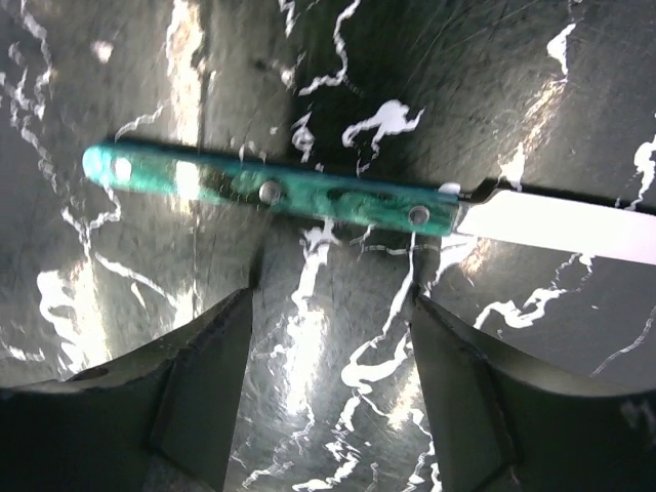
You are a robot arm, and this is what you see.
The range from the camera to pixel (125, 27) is four inches.
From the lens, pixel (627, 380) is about seven inches away.
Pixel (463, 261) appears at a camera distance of six inches.
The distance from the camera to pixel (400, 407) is seven inches.
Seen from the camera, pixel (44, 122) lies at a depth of five inches.
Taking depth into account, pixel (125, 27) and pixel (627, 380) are nine inches apart.
